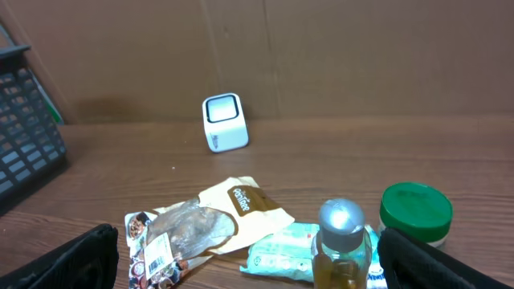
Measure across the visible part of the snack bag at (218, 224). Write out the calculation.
Actual size ≈ 21.8 cm
Opposite edges: (130, 257), (276, 204)
Size in pixels = √((276 − 130)² + (257 − 204)²) = 155 px
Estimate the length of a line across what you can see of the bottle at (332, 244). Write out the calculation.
Actual size ≈ 4.3 cm
Opposite edges: (312, 244), (370, 244)
Size in pixels = 370 − 312 = 58 px
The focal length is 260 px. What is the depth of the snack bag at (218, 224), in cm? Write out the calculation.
Depth = focal length × actual size ÷ size in pixels = 260 × 21.8 ÷ 155 = 36.6 cm
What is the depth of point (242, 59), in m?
0.620
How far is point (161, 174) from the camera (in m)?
0.552
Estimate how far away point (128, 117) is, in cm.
83.9
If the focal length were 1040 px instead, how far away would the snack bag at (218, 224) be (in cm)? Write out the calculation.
Depth = focal length × actual size ÷ size in pixels = 1040 × 21.8 ÷ 155 = 146.3 cm
